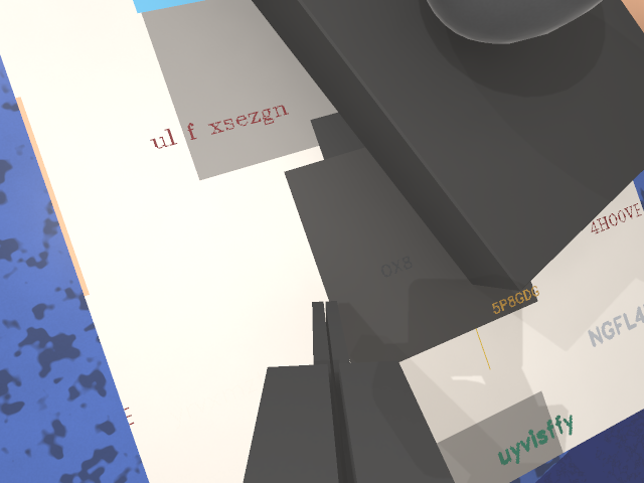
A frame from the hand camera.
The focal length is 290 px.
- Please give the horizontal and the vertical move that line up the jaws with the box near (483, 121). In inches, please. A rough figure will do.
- right: 2 inches, then up: 3 inches
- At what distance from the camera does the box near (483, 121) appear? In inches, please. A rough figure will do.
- 5 inches
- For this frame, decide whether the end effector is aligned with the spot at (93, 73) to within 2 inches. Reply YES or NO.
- NO
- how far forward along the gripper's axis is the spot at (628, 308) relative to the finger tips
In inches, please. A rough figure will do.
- 1 inch
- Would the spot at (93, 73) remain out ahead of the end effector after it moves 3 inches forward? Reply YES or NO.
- NO
